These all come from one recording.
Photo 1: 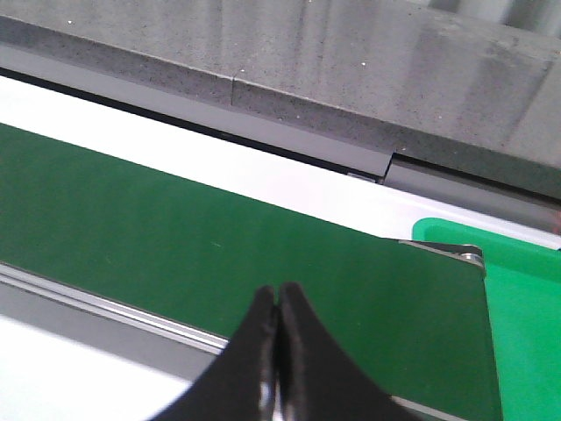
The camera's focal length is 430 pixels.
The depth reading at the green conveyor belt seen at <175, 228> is 14.4 inches.
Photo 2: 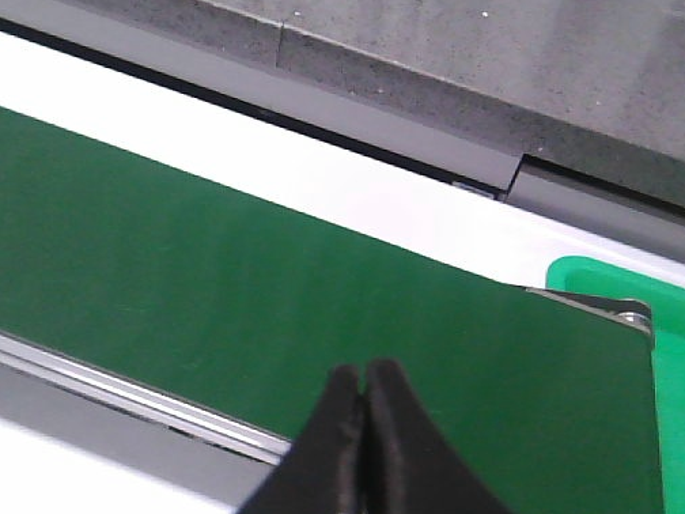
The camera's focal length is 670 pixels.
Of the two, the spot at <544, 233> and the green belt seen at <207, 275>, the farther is the spot at <544, 233>.
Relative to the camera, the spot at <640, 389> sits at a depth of 14.1 inches.
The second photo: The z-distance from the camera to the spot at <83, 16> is 22.8 inches.
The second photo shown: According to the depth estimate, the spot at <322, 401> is 3.9 inches from the camera.
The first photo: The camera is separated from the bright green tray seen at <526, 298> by 18.1 inches.
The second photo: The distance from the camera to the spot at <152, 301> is 13.2 inches.
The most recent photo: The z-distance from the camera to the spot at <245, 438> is 11.8 inches.
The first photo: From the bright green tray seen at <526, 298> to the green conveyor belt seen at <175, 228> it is 14.5 inches.
